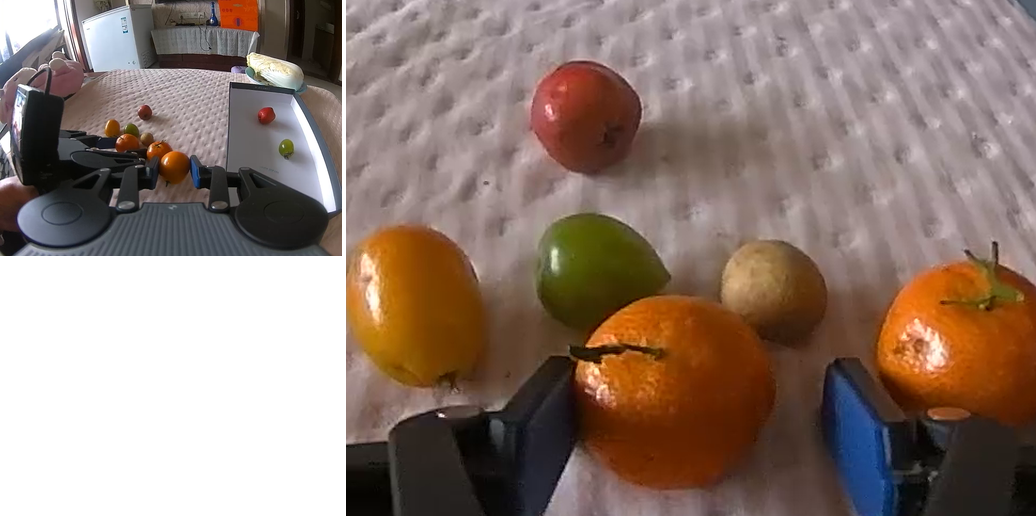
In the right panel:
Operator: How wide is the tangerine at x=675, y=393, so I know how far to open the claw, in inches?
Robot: Around 1.5 inches
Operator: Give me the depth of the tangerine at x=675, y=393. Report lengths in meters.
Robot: Around 0.139 meters
